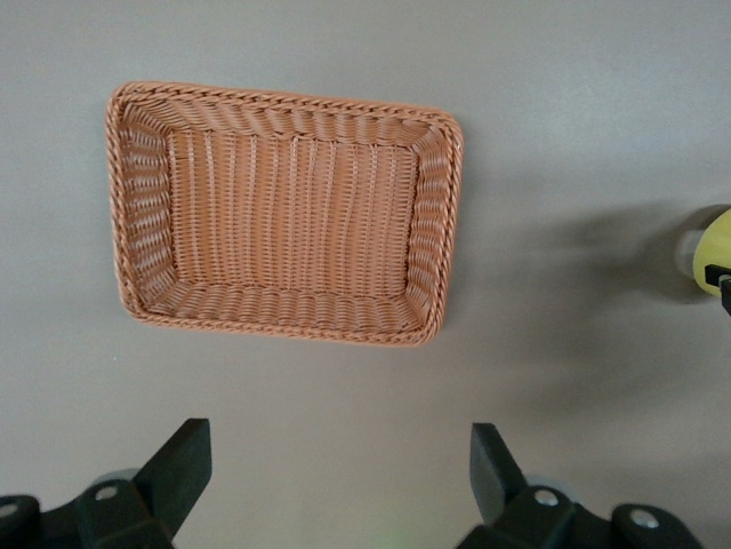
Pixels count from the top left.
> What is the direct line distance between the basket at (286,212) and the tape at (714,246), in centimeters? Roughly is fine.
47 centimeters
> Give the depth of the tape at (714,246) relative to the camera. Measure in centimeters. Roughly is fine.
47 centimeters
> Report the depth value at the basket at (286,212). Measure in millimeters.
501 millimeters
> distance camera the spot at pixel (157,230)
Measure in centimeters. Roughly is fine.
49 centimeters
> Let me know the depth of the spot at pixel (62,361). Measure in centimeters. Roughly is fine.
55 centimeters
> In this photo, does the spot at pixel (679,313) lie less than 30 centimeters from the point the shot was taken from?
no
